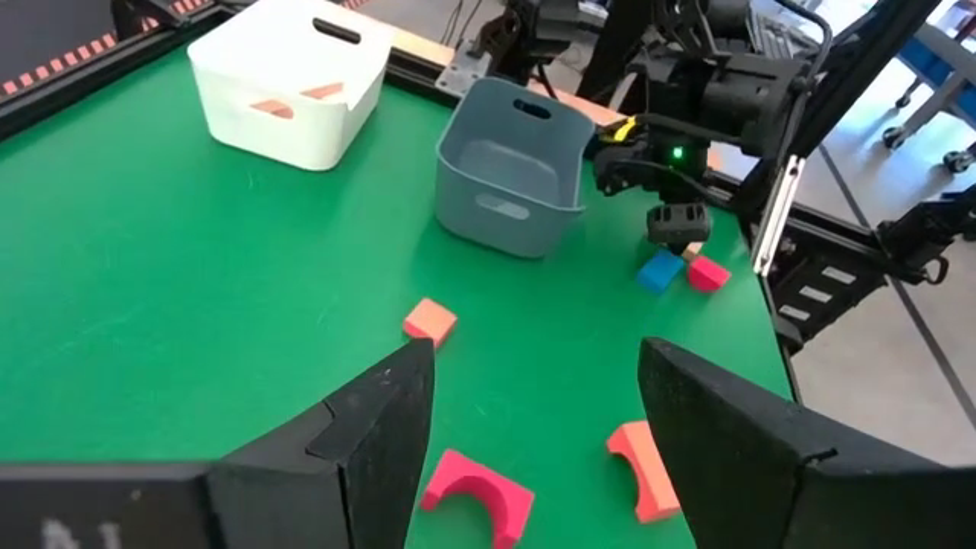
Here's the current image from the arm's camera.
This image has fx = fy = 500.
Question: left or right of the gripper, the red curved block near <632, 441>?
[A] right
[B] left
Answer: [A] right

Question: Which way should the end effector shift to line up with the blue cube near <659, 272>, left or right?
[A] left
[B] right
Answer: [B] right

Question: Project the fingertip-to-blue cube near <659, 272> vector onto the approach axis: how long is it?
[A] 998 millimeters
[B] 245 millimeters
[C] 391 millimeters
[D] 625 millimeters
Answer: [C] 391 millimeters

Question: How much more forward travel do the fingers need to be level with the red curved block near <632, 441>?
[A] 193 millimeters
[B] 289 millimeters
[C] 432 millimeters
[D] 647 millimeters
Answer: [A] 193 millimeters

